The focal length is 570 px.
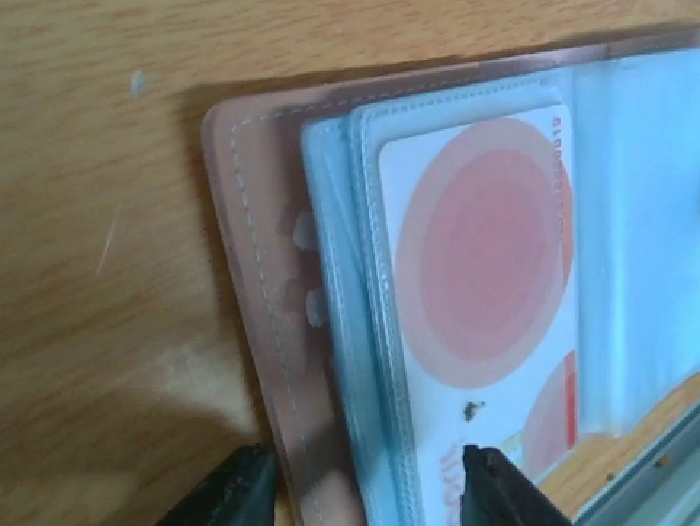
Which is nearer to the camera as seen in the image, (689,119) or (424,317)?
(424,317)

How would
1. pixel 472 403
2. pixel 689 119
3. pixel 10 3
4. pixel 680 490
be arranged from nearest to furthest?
pixel 10 3 → pixel 472 403 → pixel 689 119 → pixel 680 490

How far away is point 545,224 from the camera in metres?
0.120

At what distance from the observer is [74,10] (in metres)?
0.074

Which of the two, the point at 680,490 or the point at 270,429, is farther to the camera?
the point at 680,490

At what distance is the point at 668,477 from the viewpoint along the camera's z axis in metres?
0.219

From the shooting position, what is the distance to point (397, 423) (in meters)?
0.102

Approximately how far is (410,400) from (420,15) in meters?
0.071

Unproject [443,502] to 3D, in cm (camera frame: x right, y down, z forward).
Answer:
(1.9, 4.9, 11.5)

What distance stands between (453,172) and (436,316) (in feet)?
0.086

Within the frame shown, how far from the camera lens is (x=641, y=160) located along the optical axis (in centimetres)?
13.3

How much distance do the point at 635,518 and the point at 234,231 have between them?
19.7 centimetres

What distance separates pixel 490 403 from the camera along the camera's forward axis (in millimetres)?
118

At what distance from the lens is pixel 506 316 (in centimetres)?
11.7

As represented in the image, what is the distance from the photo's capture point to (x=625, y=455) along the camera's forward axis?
0.590ft

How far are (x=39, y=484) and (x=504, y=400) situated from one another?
88 mm

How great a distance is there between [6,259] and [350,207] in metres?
0.048

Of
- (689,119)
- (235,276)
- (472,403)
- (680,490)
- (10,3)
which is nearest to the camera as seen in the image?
(10,3)

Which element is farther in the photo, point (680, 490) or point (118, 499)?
point (680, 490)

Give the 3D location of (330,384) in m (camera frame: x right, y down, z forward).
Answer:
(-0.003, 0.022, 0.101)

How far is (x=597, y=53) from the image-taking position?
5.25 inches

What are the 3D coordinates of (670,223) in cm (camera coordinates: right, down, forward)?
(8.3, -1.0, 14.4)
